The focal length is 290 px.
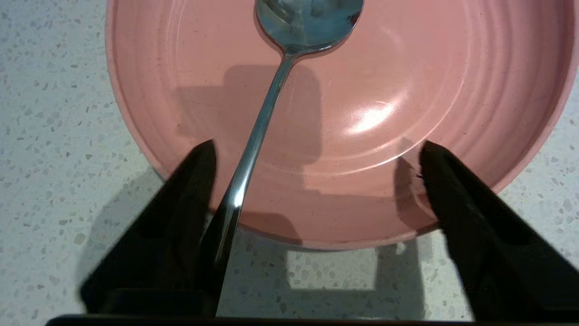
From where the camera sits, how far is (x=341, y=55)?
137mm

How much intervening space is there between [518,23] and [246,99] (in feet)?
0.390

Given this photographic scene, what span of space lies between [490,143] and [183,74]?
0.131 metres

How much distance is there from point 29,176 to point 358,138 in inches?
6.05

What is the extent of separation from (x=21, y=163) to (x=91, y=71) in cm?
5.5

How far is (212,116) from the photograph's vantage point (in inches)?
5.09

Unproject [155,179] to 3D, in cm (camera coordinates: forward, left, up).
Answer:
(14.1, 6.3, -0.5)

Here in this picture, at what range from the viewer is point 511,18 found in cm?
12.2

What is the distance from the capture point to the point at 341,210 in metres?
0.114

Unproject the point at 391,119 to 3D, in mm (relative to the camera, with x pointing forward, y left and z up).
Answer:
(130, -46, 22)

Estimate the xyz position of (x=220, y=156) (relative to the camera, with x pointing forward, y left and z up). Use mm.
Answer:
(123, 28, 5)

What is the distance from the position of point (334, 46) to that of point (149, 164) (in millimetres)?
104

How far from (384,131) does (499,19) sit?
0.068m

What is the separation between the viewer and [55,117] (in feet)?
0.477

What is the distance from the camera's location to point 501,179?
10.2 centimetres

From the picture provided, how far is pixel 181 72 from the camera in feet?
0.433

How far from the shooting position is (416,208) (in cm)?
11.1

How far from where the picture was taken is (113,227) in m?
0.136
